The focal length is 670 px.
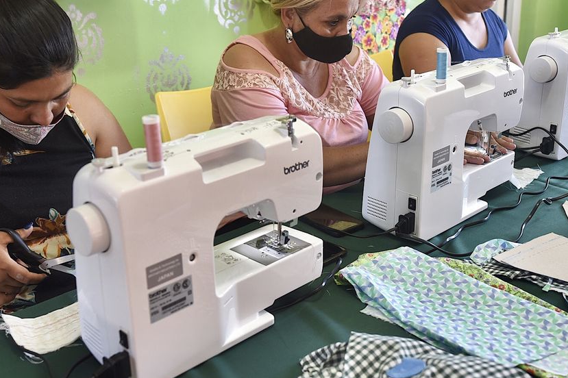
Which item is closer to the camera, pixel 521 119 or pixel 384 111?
pixel 384 111

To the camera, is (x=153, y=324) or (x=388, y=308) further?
(x=388, y=308)

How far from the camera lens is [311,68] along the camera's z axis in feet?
6.59

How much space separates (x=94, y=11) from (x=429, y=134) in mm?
1458

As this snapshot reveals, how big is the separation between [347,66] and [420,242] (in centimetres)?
83

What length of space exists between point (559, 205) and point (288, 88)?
0.79 meters

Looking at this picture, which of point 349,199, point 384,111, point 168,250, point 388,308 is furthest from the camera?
point 349,199

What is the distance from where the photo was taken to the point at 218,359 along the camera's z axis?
1.08 meters

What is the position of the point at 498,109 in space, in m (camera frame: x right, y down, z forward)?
(0.51, -0.19, 1.59)

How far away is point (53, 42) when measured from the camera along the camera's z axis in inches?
52.0

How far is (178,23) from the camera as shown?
2.61 m

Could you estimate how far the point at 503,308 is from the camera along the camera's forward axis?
114 cm

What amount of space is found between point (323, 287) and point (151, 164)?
469 millimetres

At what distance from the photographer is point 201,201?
1.01 metres

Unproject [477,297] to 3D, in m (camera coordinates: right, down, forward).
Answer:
(0.34, 0.19, 1.18)

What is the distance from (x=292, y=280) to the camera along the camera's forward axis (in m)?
1.20

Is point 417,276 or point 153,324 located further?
point 417,276

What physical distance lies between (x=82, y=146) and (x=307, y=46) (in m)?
0.69

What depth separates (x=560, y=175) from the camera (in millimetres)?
1800

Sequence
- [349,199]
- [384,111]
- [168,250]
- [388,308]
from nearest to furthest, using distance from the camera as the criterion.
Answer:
1. [168,250]
2. [388,308]
3. [384,111]
4. [349,199]

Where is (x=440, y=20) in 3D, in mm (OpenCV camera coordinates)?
(520, -559, 2207)

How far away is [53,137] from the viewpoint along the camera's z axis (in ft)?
5.00

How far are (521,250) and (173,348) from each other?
2.44 feet
